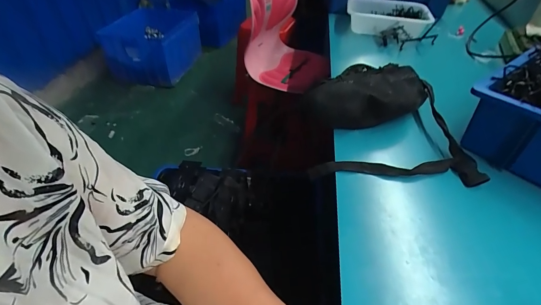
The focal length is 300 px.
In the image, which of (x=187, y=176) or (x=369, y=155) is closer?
(x=369, y=155)

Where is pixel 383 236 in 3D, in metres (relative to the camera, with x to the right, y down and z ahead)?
(0.145, 0.108, 0.382)

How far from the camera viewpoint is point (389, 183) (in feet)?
1.499

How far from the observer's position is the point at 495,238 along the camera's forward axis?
38.8 centimetres

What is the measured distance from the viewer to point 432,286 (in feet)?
1.100

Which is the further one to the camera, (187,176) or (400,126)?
(187,176)

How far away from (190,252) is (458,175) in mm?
422

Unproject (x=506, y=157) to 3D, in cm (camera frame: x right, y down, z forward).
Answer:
(37.2, 0.8, 46.6)

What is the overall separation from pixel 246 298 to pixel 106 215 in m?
0.140

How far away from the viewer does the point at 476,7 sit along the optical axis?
1282 millimetres

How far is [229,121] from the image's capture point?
1.827m

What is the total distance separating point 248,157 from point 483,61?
1064 millimetres

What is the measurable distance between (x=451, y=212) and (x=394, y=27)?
659 millimetres

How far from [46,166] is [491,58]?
3.324 ft

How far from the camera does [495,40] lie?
3.038ft

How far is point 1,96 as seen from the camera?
0.176 meters

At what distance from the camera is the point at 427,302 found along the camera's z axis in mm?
321

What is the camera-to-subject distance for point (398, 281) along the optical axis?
339mm

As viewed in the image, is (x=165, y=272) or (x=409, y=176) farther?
(x=409, y=176)

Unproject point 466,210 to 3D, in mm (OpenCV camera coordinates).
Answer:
(279, 82, 424)

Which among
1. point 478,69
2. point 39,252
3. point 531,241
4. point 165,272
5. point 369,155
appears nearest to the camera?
point 39,252

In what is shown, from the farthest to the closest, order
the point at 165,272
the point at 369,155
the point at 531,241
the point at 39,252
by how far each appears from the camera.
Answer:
the point at 369,155 > the point at 531,241 > the point at 165,272 > the point at 39,252

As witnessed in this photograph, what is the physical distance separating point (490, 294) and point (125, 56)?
1.980m
